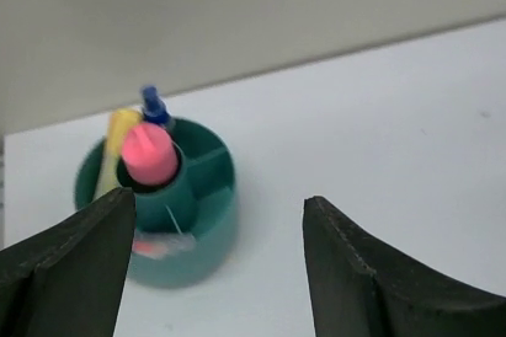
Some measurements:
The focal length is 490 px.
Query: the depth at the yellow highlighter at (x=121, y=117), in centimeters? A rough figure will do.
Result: 44 cm.
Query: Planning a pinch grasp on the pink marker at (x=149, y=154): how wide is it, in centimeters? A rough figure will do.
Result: 4 cm.
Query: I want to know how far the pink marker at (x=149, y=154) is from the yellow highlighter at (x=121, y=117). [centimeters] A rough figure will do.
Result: 8 cm.
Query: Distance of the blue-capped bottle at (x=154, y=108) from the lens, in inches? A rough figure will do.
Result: 17 in.
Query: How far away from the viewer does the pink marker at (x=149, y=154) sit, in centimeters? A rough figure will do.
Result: 38 cm.
